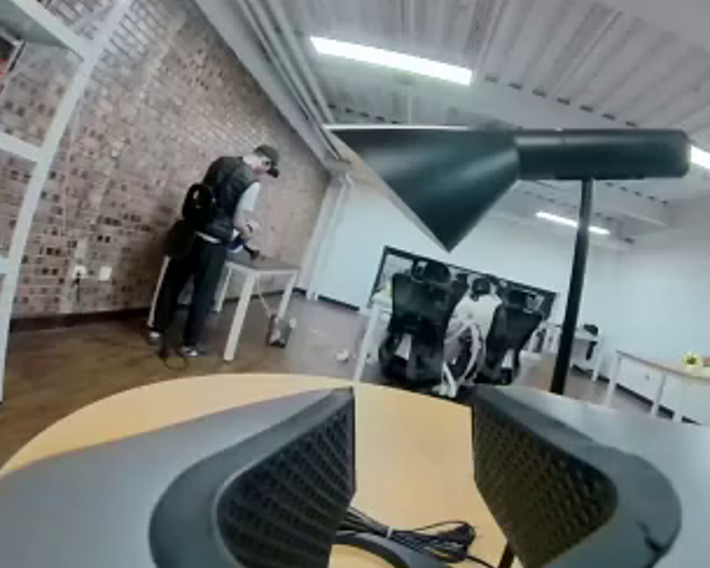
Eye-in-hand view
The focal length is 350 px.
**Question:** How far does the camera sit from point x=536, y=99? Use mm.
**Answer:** About 2654 millimeters.

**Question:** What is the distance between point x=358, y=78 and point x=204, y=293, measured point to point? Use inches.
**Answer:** Close to 103.7 inches.

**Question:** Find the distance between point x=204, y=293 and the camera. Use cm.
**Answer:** The depth is 244.1 centimeters.

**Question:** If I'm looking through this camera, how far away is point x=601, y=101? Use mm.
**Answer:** 2358 millimeters.

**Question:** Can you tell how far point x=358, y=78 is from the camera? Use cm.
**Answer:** Approximately 334.1 centimeters.

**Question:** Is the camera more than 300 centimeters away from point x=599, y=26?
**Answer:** No

